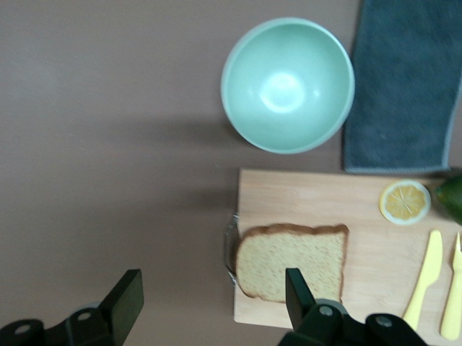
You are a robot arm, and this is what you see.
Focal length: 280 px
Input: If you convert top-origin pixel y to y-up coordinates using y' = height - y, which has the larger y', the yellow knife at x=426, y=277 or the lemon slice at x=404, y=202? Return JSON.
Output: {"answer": "the lemon slice"}
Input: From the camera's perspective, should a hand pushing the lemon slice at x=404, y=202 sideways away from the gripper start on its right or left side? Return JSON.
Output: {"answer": "left"}
